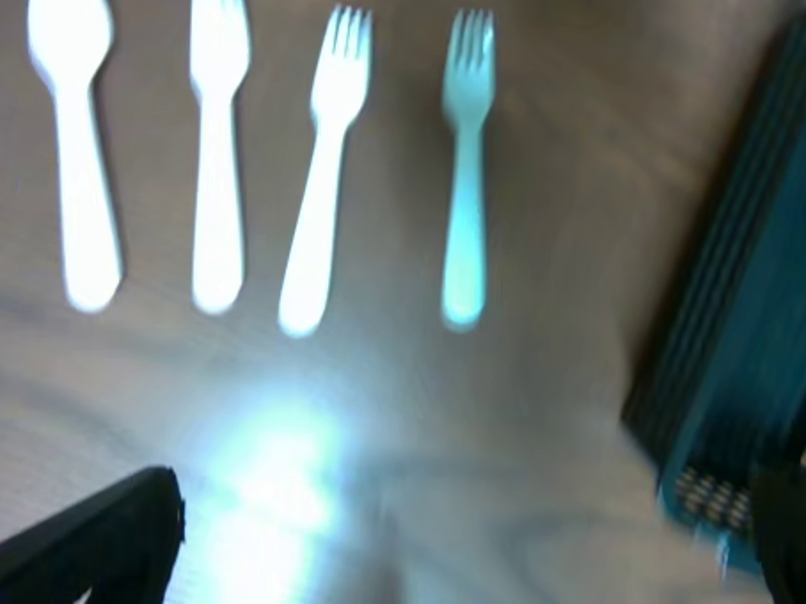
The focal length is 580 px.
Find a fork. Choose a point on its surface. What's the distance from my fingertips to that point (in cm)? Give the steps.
Where the fingertips would meet: at (472, 489), depth ≈ 9.5 cm
Fork: at (345, 52), depth ≈ 30.1 cm
Forward = object depth − fingertip depth = 30.1 − 9.5 = 20.6 cm
Right of the fingertips ≈ -6.8 cm
Down from the fingertips ≈ -15.6 cm
Total distance = √(forward² + right² + down²) = √(20.6² + (-6.8)² + (-15.6)²) = 26.7 cm
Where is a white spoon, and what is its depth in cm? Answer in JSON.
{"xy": [70, 15], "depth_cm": 27.7}
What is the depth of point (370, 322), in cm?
31.1
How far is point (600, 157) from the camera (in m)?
0.325
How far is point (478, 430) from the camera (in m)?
0.322
